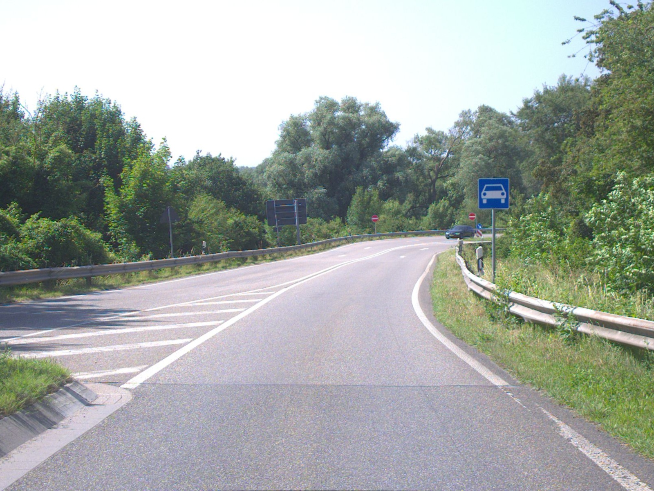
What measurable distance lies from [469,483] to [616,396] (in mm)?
4033

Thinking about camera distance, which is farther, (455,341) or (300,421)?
(455,341)

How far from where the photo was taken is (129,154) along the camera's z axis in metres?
72.8

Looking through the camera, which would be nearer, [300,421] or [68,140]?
[300,421]

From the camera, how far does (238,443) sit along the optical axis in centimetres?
983

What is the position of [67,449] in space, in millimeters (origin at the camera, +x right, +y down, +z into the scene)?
(-1787, 1393, 9637)

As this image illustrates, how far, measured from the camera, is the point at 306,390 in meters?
13.1

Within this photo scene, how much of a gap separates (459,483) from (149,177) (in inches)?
2336

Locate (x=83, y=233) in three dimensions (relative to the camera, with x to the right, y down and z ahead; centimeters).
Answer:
(-922, -44, 5286)

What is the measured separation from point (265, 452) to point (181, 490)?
1412mm

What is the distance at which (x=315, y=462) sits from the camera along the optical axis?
914 centimetres

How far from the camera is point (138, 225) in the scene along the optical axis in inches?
2662

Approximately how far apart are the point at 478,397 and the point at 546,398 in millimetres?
627

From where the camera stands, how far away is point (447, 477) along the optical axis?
8.60 meters

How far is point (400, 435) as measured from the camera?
1037cm

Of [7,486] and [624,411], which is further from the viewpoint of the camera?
[624,411]

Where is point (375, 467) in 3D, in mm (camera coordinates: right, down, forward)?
(313, 1407, 8959)

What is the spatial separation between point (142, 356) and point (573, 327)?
533cm

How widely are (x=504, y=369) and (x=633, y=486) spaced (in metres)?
7.02

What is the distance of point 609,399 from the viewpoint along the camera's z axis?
12.0 m

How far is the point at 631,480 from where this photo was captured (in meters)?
8.56

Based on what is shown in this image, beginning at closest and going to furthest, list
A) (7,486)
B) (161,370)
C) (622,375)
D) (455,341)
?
(7,486), (622,375), (161,370), (455,341)

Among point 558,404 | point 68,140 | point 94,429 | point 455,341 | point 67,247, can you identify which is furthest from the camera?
point 68,140
